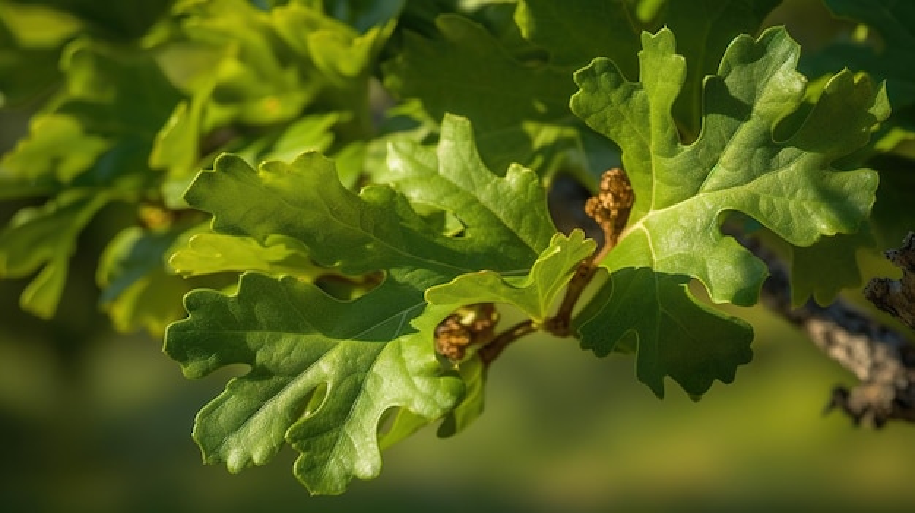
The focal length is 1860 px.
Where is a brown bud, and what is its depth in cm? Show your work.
Position in the image: (611, 205)
Edges: (607, 246), (617, 168)
Size in pixels = √((617 − 607)² + (246 − 168)²) = 79 px
Physical size ≈ 1.3 cm
Depth = focal length × physical size / size in pixels = 1860 × 1.3 / 79 = 30.6 cm
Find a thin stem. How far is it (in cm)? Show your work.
Position in the image: (505, 341)
Edges: (481, 358), (532, 320)
Size in pixels = √((532 − 481)² + (358 − 320)²) = 64 px
Physical size ≈ 1.1 cm
Depth = focal length × physical size / size in pixels = 1860 × 1.1 / 64 = 32.0 cm
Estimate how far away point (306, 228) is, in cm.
29.6
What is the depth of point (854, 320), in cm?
37.2
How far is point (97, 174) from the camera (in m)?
0.379
